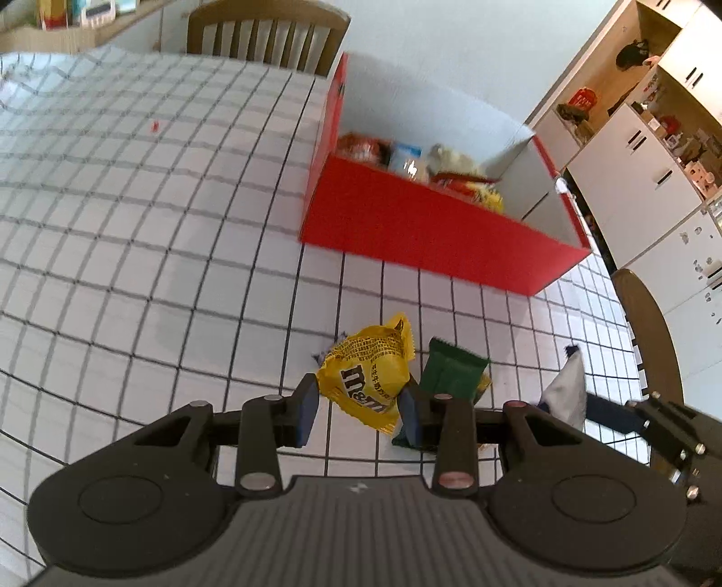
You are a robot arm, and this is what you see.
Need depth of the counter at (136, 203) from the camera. 25.8 centimetres
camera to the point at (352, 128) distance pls 39.5 centimetres
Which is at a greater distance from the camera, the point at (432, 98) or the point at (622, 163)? the point at (622, 163)
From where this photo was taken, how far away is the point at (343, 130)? 39.6 centimetres
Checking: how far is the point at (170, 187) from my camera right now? 27.9 centimetres
